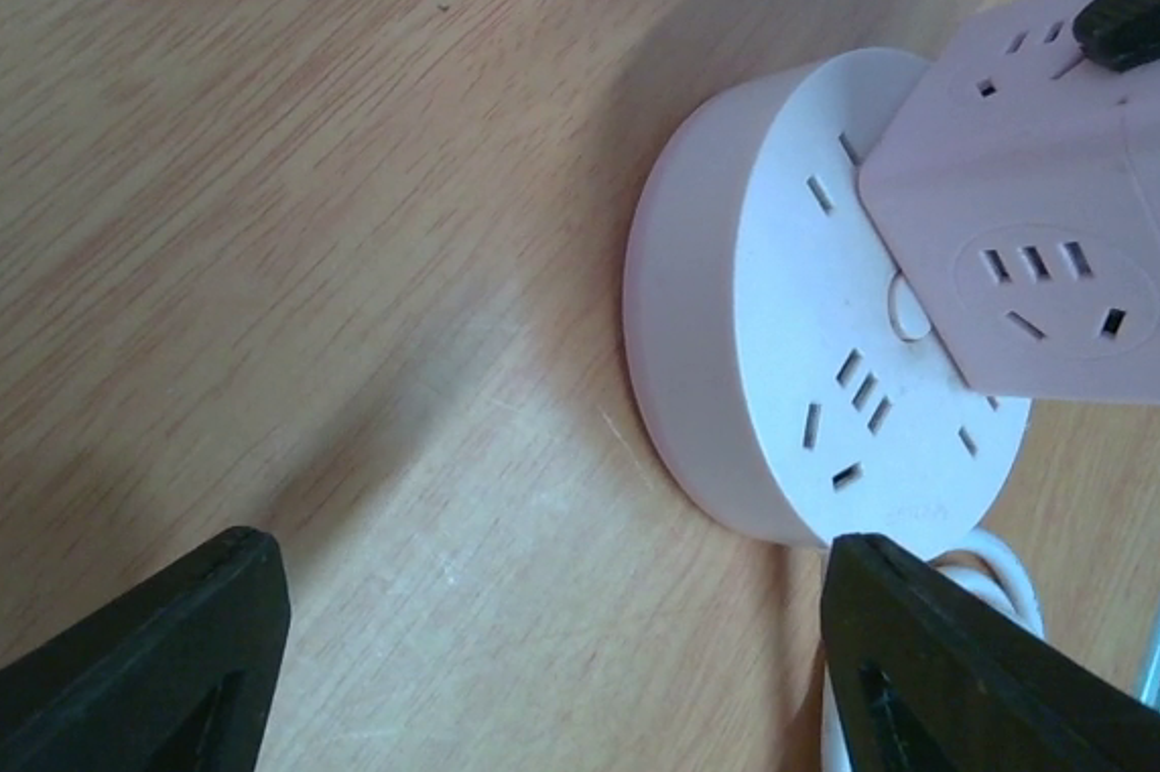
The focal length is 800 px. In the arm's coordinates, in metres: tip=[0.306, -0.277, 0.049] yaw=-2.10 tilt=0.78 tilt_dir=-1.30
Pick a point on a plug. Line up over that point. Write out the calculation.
Plug: pixel (1033, 196)
Spot straight below the gripper: (419, 518)
Error right in the picture ~ 0.074 m
Error up in the picture ~ 0.051 m
Picture right, in the arm's axes = (cos(yaw), sin(yaw)) = (cos(-2.10), sin(-2.10)) = (-0.505, -0.863)
Picture up, in the arm's axes = (-sin(yaw), cos(yaw)) = (0.863, -0.505)
Move = error right * picture right + error up * picture up = 0.074 * (-0.505, -0.863) + 0.051 * (0.863, -0.505) = (0.007, -0.090) m
Goal = tip + move = (0.306, -0.277) + (0.007, -0.090) = (0.313, -0.367) m
Length of the move = sqrt(0.007**2 + (-0.090)**2) = 0.090 m
Lined up to begin with (within 0.02 m)? 0.090 >= 0.02, so no
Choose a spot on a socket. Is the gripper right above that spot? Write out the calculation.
Socket: pixel (807, 409)
Spot straight below the gripper: (419, 518)
Error right in the picture ~ 0.059 m
Error up in the picture ~ 0.018 m
Picture right, in the arm's axes = (cos(yaw), sin(yaw)) = (cos(-2.10), sin(-2.10)) = (-0.505, -0.863)
Picture up, in the arm's axes = (-sin(yaw), cos(yaw)) = (0.863, -0.505)
Move = error right * picture right + error up * picture up = 0.059 * (-0.505, -0.863) + 0.018 * (0.863, -0.505) = (-0.014, -0.060) m
Goal = tip + move = (0.306, -0.277) + (-0.014, -0.060) = (0.292, -0.337) m
Length of the move = sqrt((-0.014)**2 + (-0.060)**2) = 0.062 m
Lined up (within 0.02 m)? 0.062 >= 0.02, so no
